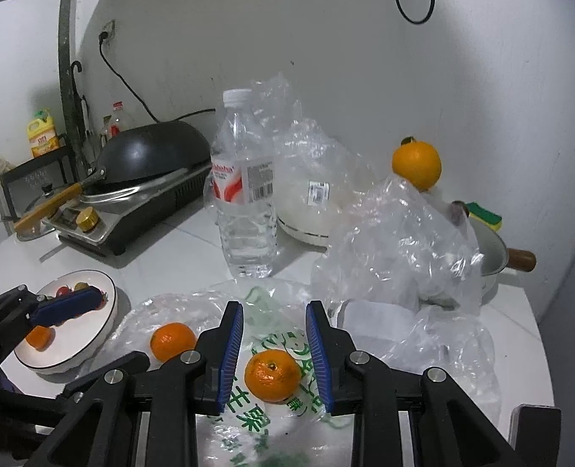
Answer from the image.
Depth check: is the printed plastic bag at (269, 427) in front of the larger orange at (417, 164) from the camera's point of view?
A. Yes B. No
A
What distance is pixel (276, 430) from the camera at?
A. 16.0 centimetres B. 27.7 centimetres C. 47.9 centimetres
A
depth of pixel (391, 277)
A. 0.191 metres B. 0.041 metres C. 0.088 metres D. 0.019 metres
A
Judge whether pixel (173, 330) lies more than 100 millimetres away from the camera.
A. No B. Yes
B
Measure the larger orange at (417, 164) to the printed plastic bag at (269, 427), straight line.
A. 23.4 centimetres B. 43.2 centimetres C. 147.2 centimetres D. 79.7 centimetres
B
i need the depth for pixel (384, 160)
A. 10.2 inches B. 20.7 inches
B
